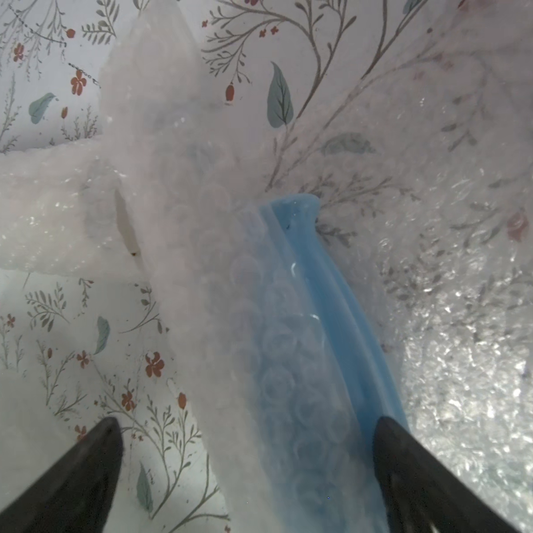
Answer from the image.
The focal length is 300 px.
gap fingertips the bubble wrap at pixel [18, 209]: 0.161 m
